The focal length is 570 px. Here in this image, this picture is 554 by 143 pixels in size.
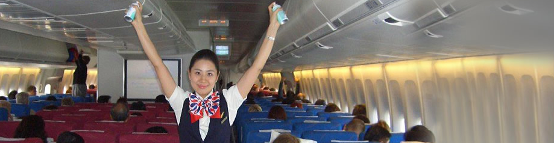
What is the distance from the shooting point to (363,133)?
27.9 feet

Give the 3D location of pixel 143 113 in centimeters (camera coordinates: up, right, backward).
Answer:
(-89, -280, -1194)

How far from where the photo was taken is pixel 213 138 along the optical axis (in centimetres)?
283

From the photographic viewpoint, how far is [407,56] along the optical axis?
8980 mm

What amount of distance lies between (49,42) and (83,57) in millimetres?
1314

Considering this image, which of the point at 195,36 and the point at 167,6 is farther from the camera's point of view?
the point at 195,36

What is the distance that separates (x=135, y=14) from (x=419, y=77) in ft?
30.6

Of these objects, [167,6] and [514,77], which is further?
[167,6]

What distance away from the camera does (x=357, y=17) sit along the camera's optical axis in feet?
17.4

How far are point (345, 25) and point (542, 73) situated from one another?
4144 mm

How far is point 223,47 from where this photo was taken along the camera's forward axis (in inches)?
903

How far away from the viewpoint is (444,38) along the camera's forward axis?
16.8 feet

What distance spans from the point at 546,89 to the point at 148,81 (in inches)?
594

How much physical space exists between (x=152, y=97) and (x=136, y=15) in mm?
16127

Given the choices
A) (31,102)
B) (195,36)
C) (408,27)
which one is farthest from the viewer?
(195,36)

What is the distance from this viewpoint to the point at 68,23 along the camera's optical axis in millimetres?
8179

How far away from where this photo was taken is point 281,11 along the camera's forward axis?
110 inches

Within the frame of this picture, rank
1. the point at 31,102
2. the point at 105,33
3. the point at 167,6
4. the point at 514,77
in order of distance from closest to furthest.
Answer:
the point at 514,77
the point at 105,33
the point at 167,6
the point at 31,102

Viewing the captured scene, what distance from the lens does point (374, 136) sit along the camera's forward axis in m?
7.24

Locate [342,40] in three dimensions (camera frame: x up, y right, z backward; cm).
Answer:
(42, 88, -764)

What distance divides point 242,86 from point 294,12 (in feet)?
16.6

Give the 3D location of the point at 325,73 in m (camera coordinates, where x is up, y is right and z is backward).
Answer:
(-0.08, 1.88, -21.87)

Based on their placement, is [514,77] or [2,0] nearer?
[514,77]
